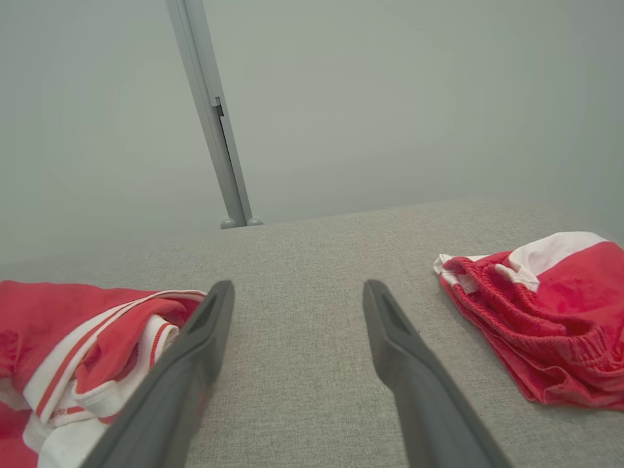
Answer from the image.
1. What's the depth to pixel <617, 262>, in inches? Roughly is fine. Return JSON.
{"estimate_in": 10}
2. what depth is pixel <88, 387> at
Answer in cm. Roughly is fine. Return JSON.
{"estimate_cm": 15}
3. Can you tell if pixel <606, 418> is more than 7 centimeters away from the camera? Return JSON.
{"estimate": true}
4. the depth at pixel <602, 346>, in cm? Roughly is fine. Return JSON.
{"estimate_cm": 17}
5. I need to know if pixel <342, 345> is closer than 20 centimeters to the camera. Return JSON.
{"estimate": false}
